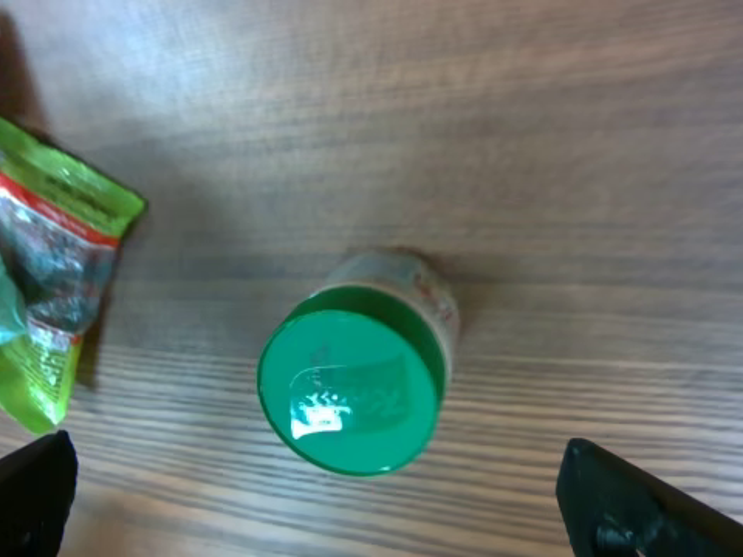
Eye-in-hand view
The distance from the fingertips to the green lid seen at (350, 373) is 7.2 centimetres.
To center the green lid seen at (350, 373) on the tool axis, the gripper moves 1.1 centimetres right and 2.7 centimetres down.
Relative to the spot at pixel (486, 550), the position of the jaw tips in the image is higher.
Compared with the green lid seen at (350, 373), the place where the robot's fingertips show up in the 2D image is lower.
